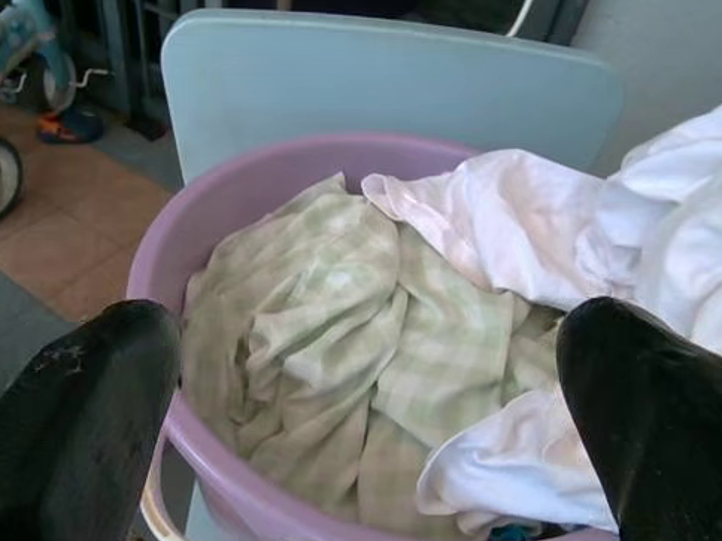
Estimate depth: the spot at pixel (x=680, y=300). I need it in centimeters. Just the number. 28.5
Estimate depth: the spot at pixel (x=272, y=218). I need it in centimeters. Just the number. 44.8
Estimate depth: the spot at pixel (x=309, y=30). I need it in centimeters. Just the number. 47.3
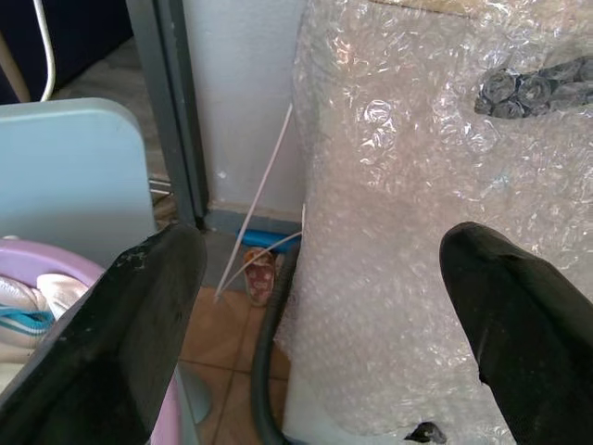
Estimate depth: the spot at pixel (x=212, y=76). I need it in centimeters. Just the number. 77.5
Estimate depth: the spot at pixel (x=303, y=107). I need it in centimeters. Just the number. 20.4
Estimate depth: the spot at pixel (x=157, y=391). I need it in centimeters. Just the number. 7.3
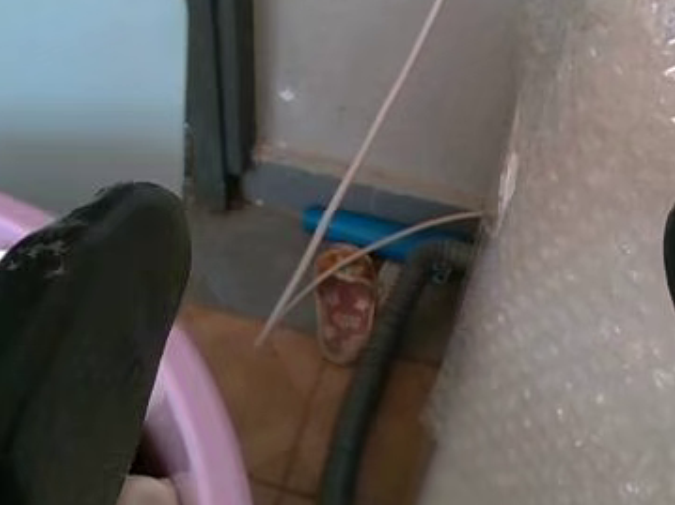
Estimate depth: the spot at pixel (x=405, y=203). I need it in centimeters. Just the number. 95.5
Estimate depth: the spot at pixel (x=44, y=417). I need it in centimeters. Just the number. 6.5
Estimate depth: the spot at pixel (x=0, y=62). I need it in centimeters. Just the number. 32.7
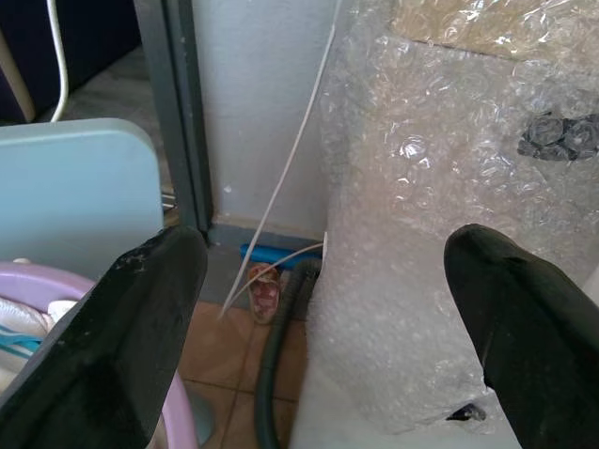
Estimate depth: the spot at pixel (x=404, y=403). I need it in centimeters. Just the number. 24.5
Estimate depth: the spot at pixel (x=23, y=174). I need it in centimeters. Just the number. 28.9
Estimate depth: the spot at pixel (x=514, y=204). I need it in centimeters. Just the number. 15.1
